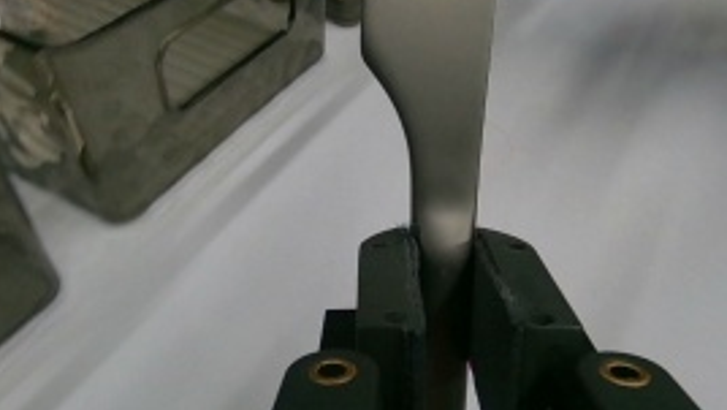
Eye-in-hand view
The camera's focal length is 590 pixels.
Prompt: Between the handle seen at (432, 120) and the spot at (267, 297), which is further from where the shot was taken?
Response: spot at (267, 297)

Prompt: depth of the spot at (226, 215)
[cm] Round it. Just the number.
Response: 24

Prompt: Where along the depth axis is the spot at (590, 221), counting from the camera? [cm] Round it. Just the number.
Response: 25

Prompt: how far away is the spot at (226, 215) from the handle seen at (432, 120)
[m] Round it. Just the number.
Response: 0.16

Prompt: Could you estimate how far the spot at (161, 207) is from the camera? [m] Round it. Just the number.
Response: 0.24

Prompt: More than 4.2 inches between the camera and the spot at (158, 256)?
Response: yes

